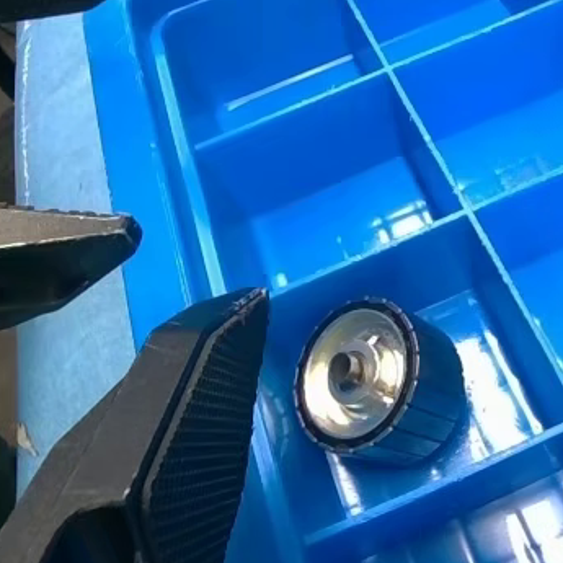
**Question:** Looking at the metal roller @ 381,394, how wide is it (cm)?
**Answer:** It's about 3.8 cm across.

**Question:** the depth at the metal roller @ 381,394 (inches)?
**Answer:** Looks like 5.4 in.

